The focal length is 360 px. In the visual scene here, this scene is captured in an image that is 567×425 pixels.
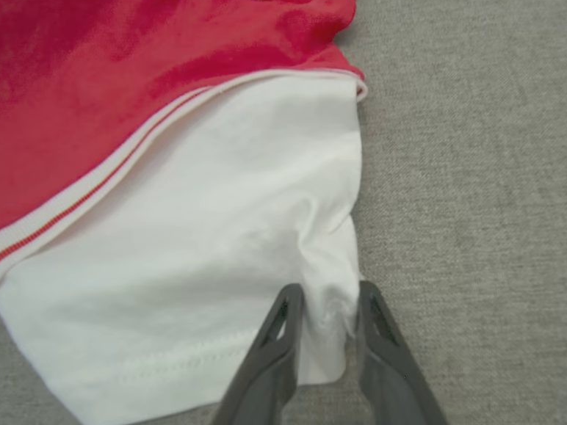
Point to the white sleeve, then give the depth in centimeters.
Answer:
[183, 260], 10.2 centimeters

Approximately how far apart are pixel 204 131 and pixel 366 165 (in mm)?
53

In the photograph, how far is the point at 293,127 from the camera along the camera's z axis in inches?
4.43

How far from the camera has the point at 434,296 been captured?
0.10 metres

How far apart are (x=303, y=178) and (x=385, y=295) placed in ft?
0.13

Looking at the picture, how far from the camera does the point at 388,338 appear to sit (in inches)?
2.87

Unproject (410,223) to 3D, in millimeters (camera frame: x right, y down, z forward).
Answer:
(38, 3, 106)

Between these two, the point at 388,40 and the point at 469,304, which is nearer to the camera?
the point at 469,304

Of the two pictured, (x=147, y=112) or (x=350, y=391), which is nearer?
(x=350, y=391)

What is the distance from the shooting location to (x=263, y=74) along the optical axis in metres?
0.12

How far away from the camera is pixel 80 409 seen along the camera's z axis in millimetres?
102

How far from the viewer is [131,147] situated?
123 millimetres

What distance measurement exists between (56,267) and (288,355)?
0.265 ft

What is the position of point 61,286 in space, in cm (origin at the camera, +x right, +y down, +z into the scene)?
(-6.4, 2.1, 10.9)

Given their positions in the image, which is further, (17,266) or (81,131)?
(81,131)

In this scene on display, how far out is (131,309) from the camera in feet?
0.34

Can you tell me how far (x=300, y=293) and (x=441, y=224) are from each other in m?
0.05

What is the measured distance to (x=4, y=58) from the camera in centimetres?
17.4
